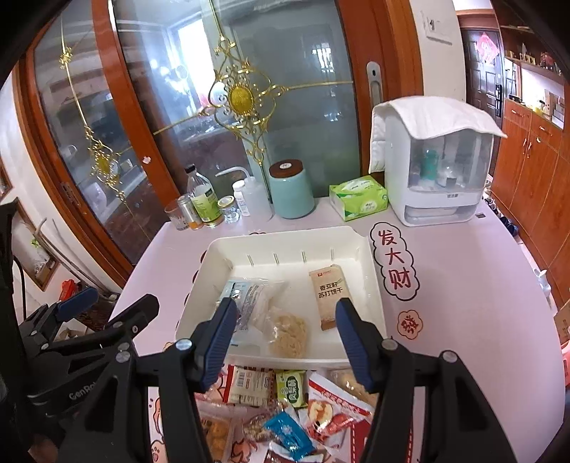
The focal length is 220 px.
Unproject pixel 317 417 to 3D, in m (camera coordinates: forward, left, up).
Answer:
(0.206, -0.040, -0.215)

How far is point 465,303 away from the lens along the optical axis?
30.4 centimetres

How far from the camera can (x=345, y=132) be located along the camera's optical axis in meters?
0.53

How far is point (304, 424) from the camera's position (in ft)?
0.73

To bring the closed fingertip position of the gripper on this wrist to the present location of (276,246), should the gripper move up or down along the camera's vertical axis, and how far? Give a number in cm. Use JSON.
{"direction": "up", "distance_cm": 3.3}

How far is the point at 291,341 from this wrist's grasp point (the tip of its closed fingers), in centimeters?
21.7

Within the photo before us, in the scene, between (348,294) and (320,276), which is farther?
(320,276)

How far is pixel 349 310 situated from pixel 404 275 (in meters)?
0.36

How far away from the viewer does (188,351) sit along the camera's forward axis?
2.80 inches

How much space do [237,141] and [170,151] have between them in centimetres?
23.0

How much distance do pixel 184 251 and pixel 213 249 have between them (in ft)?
0.69

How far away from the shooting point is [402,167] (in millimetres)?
386

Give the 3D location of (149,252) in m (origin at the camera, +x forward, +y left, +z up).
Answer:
(0.638, 0.463, -0.026)

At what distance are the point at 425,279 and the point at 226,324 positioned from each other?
0.41 m

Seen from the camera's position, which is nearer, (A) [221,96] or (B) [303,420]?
(B) [303,420]

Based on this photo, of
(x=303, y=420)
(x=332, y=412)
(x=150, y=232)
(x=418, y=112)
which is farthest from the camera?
(x=150, y=232)

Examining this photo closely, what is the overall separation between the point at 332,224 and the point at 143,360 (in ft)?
1.70

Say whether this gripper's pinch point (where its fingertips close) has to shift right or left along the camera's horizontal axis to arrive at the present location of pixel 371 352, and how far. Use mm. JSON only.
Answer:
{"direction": "right", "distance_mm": 32}

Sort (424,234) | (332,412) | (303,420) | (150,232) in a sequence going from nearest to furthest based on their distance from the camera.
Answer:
(332,412), (303,420), (424,234), (150,232)

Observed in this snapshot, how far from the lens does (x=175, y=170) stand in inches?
24.70

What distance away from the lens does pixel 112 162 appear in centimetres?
61.7

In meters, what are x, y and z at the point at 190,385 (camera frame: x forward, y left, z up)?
(0.060, 0.034, -0.050)

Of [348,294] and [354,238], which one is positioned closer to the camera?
[348,294]

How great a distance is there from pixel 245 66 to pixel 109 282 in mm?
1550

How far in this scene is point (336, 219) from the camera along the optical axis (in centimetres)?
55.1

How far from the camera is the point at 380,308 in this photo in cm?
27.0

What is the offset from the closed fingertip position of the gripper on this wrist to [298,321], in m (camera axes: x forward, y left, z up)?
(0.208, -0.019, -0.088)
